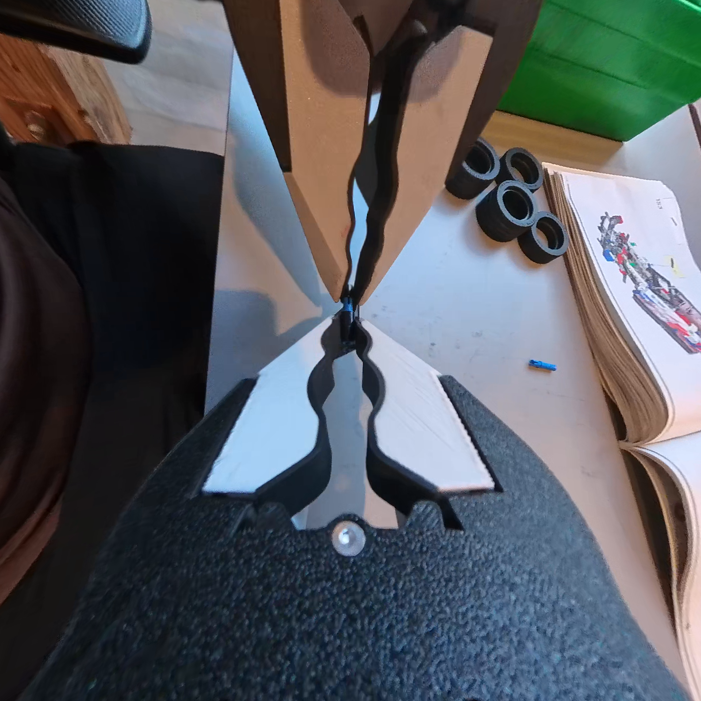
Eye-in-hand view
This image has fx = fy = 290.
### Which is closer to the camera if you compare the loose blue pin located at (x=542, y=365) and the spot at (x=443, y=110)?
The spot at (x=443, y=110)

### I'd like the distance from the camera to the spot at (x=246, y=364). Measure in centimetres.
About 17.0cm

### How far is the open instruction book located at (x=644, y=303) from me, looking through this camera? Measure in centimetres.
About 25.6cm

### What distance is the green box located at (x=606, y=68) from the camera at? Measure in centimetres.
About 24.8cm

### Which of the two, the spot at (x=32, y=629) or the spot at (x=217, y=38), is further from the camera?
The spot at (x=217, y=38)

